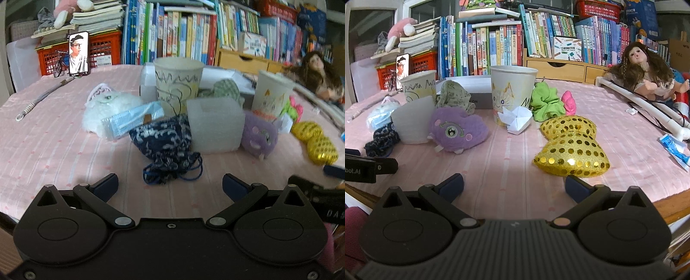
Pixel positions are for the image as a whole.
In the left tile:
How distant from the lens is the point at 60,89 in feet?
1.194

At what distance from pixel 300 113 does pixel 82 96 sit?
485 mm

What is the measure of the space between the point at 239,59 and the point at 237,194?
0.618 meters

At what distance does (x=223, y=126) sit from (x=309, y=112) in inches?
16.19

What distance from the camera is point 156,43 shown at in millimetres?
545

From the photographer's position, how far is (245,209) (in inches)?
2.57

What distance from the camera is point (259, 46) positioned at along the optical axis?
538 mm

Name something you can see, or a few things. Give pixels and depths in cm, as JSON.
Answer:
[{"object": "navy floral drawstring pouch", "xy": [166, 142], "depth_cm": 16.3}, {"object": "packed face mask", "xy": [134, 117], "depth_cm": 20.0}, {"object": "white fluffy toy", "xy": [103, 108], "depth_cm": 20.7}, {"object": "phone", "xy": [78, 56], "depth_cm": 43.7}, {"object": "white foam block", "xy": [215, 125], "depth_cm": 16.9}, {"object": "purple plush", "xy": [261, 134], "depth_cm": 17.9}]

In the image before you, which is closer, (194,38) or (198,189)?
(198,189)

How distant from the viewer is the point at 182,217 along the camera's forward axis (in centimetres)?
13.0

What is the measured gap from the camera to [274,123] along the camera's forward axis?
0.782 ft

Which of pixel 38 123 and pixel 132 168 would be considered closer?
pixel 132 168

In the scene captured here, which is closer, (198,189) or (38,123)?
(198,189)

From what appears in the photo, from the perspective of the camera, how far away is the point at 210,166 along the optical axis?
7.06 inches

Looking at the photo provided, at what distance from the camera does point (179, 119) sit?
0.195m

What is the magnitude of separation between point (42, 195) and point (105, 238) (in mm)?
53

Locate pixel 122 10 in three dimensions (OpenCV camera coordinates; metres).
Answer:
(-0.170, -0.436, 0.412)

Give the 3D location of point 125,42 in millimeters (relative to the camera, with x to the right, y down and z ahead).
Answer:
(-170, -347, 506)
